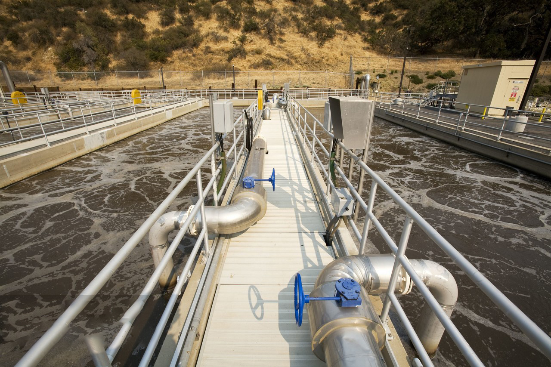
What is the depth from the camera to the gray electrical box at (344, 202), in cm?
334.6
